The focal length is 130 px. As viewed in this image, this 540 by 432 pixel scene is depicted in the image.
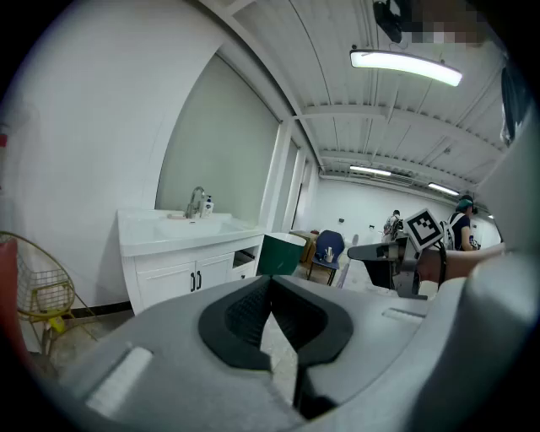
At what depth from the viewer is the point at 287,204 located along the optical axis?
2.961 meters

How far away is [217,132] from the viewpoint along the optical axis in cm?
110.7

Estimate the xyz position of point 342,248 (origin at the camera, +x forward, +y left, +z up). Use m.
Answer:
(1.699, -1.069, -0.489)

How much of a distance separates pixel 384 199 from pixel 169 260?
535.6 centimetres

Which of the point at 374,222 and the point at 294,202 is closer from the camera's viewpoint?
the point at 294,202

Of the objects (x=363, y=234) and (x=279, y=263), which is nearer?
(x=279, y=263)

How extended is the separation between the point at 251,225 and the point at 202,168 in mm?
719

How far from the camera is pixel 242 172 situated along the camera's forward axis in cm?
156.3

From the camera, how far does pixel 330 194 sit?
4354 millimetres

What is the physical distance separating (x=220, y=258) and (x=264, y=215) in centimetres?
140.4

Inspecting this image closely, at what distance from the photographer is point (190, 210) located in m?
0.877

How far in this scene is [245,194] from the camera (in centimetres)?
170.6

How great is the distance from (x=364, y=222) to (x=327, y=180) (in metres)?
1.966

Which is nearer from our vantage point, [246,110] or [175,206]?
[175,206]

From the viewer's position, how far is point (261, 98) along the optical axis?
146.9 centimetres

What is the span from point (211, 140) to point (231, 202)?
727 millimetres

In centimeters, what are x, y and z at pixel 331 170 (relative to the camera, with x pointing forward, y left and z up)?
(432.5, -225.6, 169.2)

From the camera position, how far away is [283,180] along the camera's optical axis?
100.34 inches

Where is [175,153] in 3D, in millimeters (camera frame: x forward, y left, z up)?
(833, 774, 500)

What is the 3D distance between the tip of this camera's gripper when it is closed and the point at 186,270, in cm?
64.4

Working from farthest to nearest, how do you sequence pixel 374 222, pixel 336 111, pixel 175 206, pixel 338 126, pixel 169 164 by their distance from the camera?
pixel 374 222 → pixel 338 126 → pixel 336 111 → pixel 175 206 → pixel 169 164

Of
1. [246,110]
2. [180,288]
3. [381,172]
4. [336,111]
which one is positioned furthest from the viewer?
[381,172]

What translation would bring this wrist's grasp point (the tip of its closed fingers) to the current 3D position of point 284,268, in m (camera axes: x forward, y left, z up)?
(1.433, -0.174, -0.626)

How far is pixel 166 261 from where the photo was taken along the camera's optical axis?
446 millimetres

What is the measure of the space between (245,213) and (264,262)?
723 mm

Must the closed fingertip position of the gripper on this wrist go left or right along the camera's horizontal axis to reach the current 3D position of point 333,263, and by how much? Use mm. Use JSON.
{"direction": "right", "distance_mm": 852}

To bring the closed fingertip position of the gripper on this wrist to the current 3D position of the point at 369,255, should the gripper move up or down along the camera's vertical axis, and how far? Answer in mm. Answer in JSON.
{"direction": "down", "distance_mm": 28}
